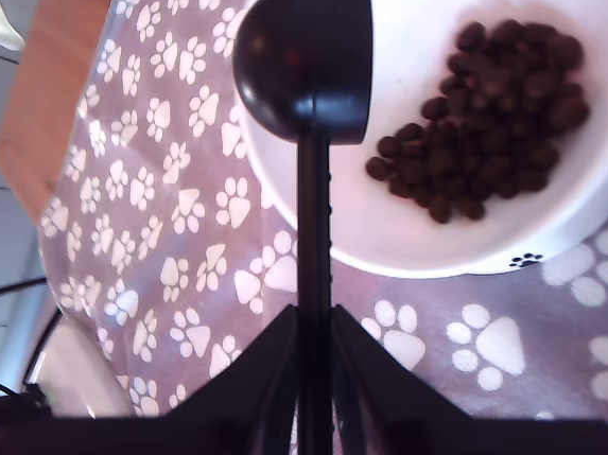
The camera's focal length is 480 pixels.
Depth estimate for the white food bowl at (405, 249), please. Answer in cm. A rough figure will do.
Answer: 16 cm
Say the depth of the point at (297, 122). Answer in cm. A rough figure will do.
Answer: 13 cm
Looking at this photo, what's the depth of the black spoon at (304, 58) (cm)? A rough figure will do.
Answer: 12 cm
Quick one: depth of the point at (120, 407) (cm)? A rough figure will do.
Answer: 35 cm
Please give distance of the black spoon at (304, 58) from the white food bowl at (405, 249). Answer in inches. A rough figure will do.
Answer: 3 in
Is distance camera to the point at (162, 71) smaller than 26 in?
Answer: yes
